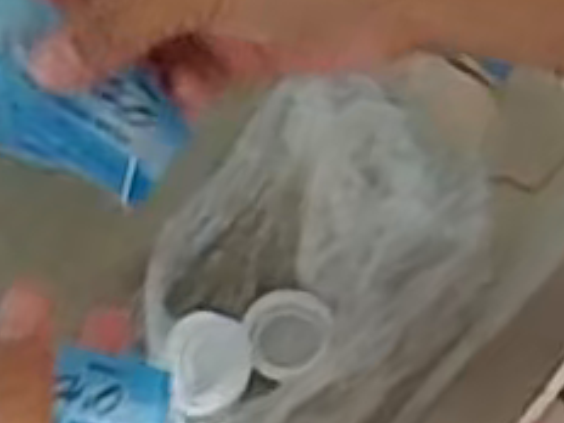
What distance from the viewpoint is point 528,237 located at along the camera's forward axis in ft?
1.821

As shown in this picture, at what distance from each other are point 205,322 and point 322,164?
75 mm

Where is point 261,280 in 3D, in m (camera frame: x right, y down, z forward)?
(-0.008, 0.025, 0.558)

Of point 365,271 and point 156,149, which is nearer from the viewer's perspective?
point 156,149

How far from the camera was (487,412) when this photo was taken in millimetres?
541

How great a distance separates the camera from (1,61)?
1.439ft

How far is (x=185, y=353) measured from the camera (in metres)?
0.526

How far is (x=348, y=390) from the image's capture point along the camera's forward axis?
1.731ft

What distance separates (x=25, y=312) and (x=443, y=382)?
0.197 metres

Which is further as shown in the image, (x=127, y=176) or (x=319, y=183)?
(x=319, y=183)

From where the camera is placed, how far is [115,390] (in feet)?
1.422

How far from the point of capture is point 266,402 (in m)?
0.523

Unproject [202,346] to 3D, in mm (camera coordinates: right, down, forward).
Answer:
(-27, 46, 525)

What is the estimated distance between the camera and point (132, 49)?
42.6 centimetres

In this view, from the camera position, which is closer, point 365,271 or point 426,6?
point 426,6

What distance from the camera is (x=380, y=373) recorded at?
0.531 meters

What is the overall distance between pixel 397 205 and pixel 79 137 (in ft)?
0.484

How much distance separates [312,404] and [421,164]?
9.8cm

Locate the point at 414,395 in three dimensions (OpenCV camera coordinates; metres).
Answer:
(0.046, 0.064, 0.537)

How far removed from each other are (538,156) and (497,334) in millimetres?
69

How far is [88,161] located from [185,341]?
0.113 metres
